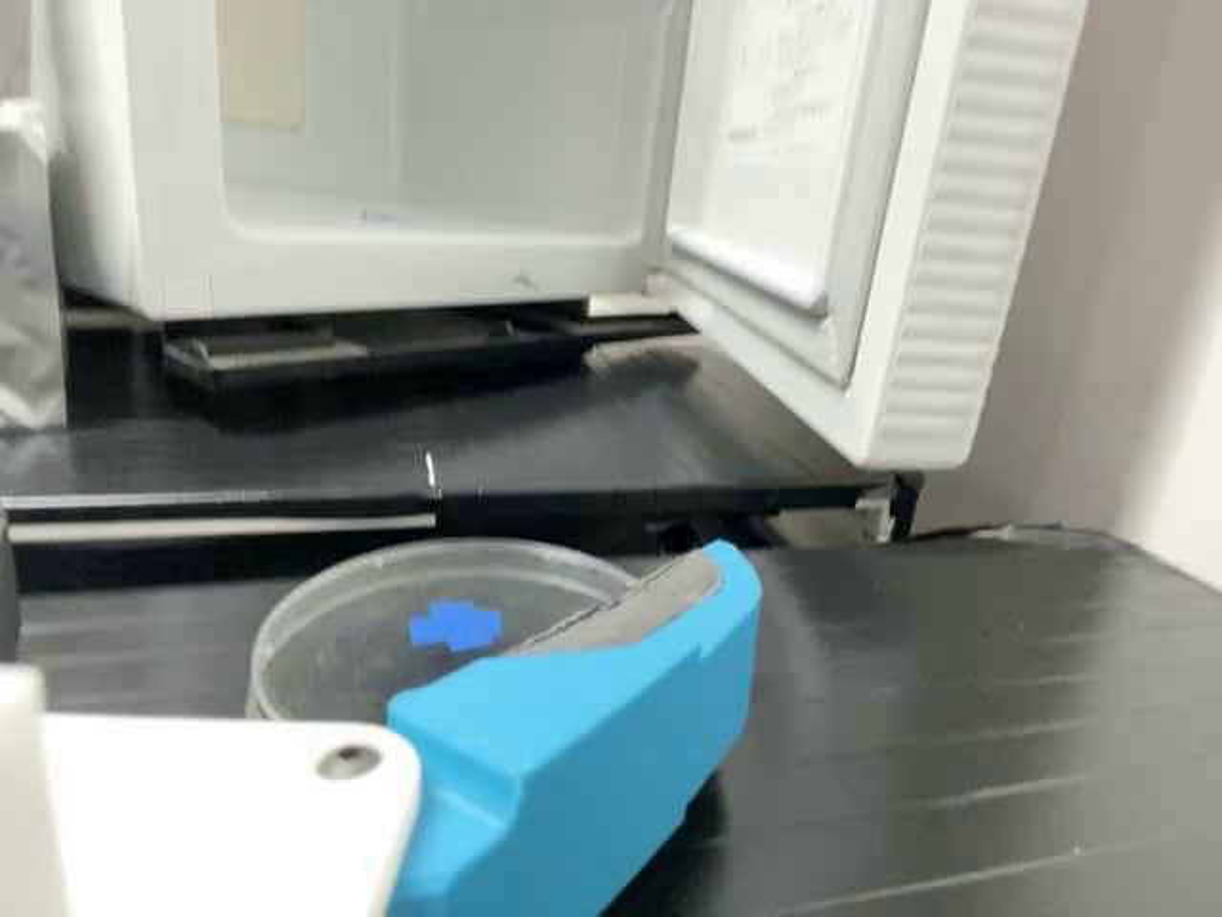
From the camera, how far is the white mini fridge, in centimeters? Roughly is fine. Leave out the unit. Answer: 26
